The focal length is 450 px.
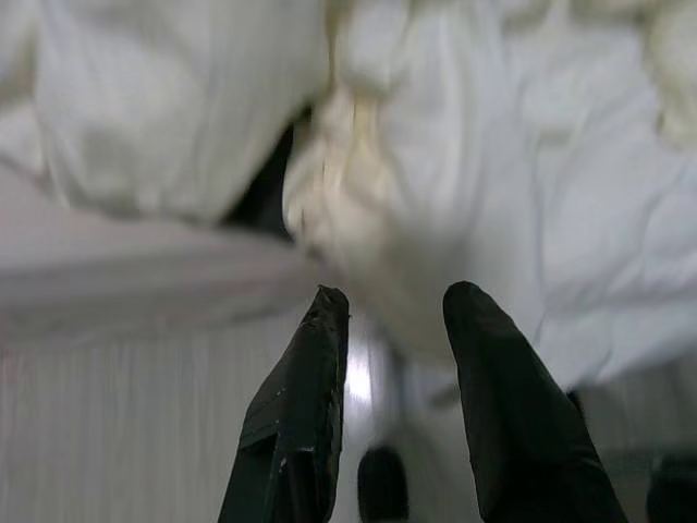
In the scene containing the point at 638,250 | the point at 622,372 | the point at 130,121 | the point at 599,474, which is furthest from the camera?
the point at 622,372

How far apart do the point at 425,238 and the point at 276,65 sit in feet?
0.238

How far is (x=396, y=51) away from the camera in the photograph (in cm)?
12.9

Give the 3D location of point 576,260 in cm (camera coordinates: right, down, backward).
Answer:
(8.7, 0.0, -17.1)

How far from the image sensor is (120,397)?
2.106 feet

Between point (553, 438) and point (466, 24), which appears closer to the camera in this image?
point (553, 438)

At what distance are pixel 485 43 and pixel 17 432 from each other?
0.805 meters

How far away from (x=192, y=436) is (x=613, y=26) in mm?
657

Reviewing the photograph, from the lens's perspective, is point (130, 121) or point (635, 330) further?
point (635, 330)

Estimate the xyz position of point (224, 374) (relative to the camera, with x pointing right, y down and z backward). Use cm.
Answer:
(-18.6, 16.4, -63.3)

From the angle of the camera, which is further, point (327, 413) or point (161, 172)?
point (161, 172)

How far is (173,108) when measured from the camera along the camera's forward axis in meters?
0.129

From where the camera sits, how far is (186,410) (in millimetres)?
629

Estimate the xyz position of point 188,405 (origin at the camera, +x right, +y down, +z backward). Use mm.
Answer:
(-238, 210, -630)

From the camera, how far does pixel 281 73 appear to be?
0.141m

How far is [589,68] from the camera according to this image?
17.6 centimetres

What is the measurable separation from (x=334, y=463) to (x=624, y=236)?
0.511ft

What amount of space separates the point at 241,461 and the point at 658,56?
21.4cm

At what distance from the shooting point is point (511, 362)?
7.4 cm

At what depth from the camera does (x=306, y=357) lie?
7.6 cm

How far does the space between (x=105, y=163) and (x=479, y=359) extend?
5.11 inches

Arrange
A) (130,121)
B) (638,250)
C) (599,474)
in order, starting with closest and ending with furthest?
(599,474) < (130,121) < (638,250)

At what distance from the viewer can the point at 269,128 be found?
15.3cm
